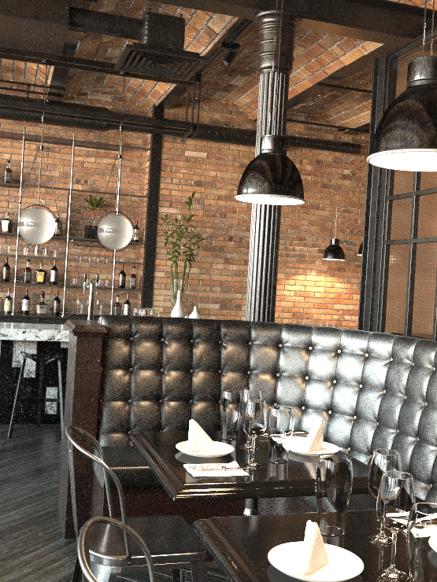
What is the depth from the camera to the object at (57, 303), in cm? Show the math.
Edge pixels: (56, 291), (55, 316)
Actual size across the view: about 29.9 cm
Size in the image = sqrt((56 - 55)^2 + (316 - 291)^2) = 25 px
Focal length: about 700 px
Depth = focal length * actual size / size in the image = 700 * 29.9 / 25 = 837.2 cm
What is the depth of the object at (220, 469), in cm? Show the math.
Edge pixels: (187, 471), (247, 469)
Actual size across the view: about 22.0 cm
Size in the image = sqrt((247 - 187)^2 + (471 - 469)^2) = 60 px
Depth = focal length * actual size / size in the image = 700 * 22.0 / 60 = 256.7 cm
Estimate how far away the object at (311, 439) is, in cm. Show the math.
Edge pixels: (286, 448), (323, 426)
Actual size across the view: about 17.9 cm
Size in the image = sqrt((323 - 286)^2 + (448 - 426)^2) = 43 px
Depth = focal length * actual size / size in the image = 700 * 17.9 / 43 = 291.4 cm
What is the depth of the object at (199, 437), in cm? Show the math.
Edge pixels: (189, 420), (233, 451)
Actual size across the view: about 21.5 cm
Size in the image = sqrt((233 - 189)^2 + (451 - 420)^2) = 54 px
Depth = focal length * actual size / size in the image = 700 * 21.5 / 54 = 278.7 cm
